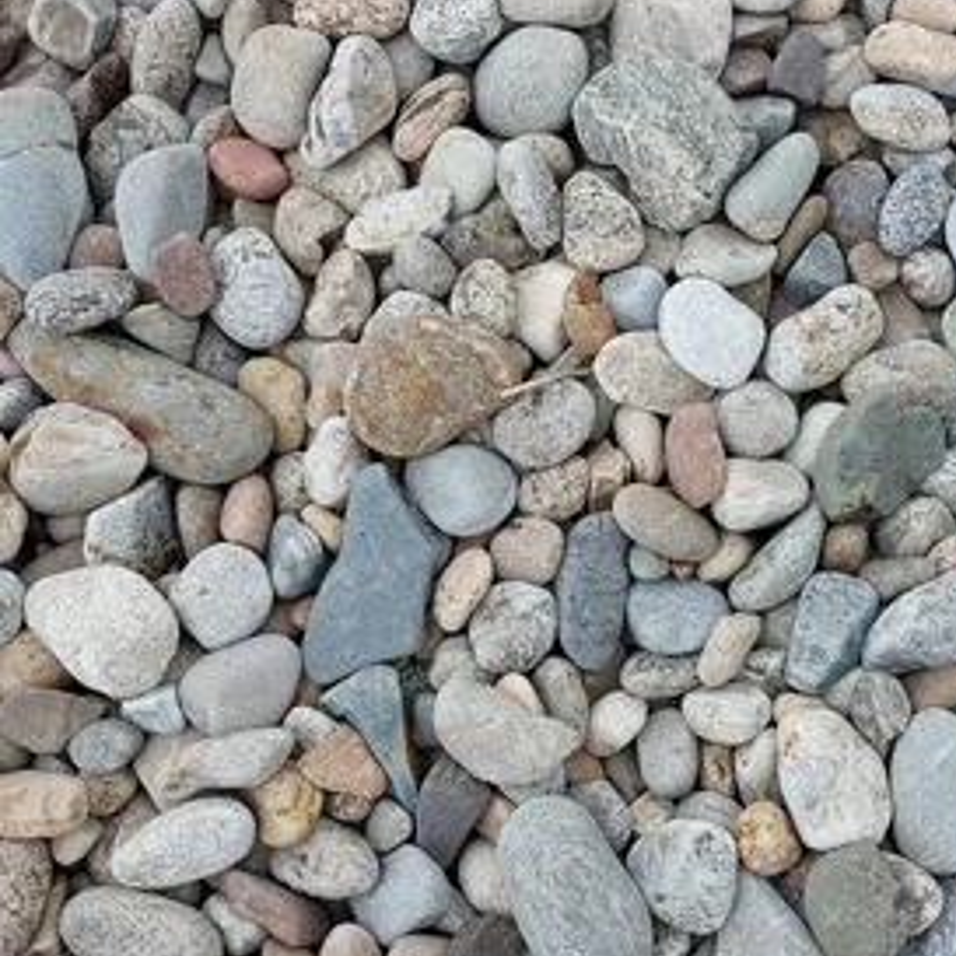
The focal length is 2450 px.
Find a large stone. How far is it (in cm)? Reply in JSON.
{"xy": [579, 915], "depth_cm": 67.8}
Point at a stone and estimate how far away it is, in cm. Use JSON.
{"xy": [152, 404], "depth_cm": 70.8}
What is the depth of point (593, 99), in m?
0.73
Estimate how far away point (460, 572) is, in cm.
71.0
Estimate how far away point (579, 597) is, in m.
0.71
